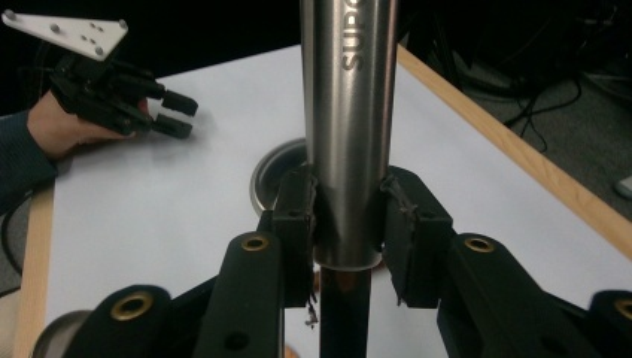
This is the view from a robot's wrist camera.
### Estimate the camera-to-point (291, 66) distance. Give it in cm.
52.5 centimetres

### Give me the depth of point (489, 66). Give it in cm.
160.0 centimetres

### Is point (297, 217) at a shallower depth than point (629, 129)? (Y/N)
Y

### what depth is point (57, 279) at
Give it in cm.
30.0 centimetres

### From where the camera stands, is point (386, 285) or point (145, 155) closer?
point (386, 285)

